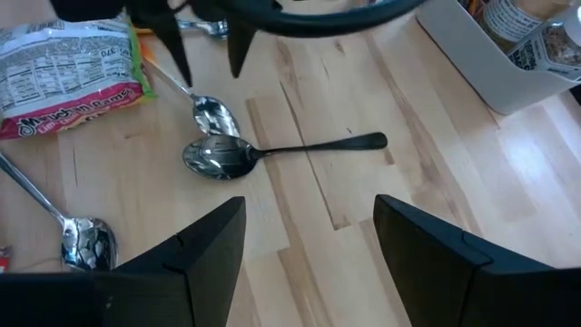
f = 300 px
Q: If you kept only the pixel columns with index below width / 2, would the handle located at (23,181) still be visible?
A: Yes
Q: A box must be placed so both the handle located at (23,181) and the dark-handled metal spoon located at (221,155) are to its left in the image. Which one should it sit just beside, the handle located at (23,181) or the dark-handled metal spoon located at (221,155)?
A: The dark-handled metal spoon
